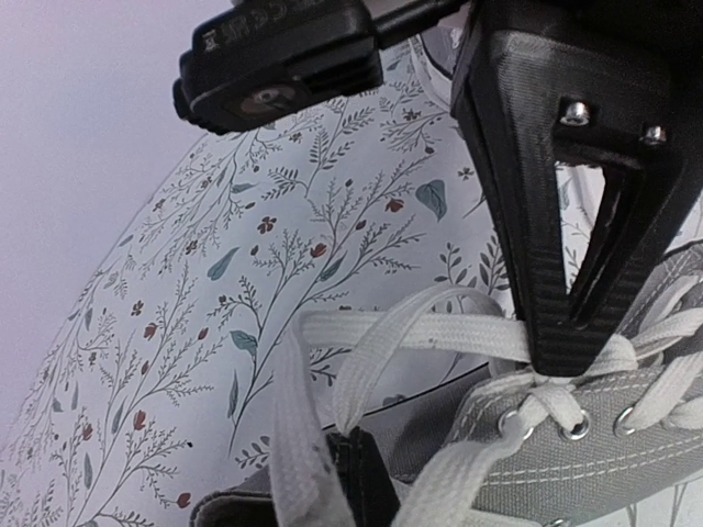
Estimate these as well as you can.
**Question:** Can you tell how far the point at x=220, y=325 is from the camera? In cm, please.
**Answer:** 23.6

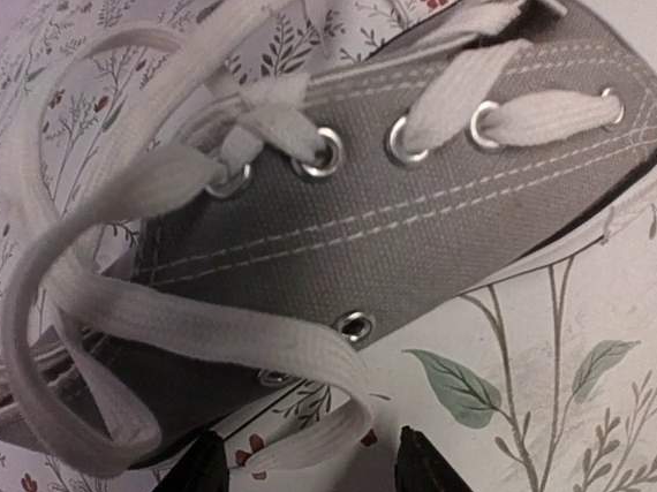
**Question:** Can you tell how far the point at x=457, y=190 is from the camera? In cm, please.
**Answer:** 6.7

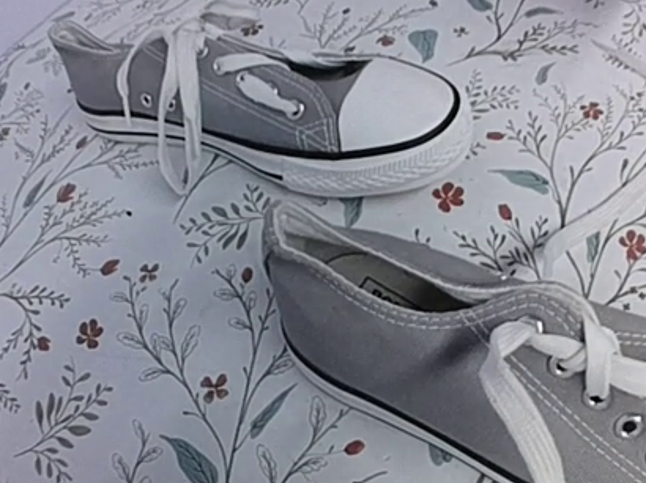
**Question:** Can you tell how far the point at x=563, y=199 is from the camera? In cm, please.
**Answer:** 25.0

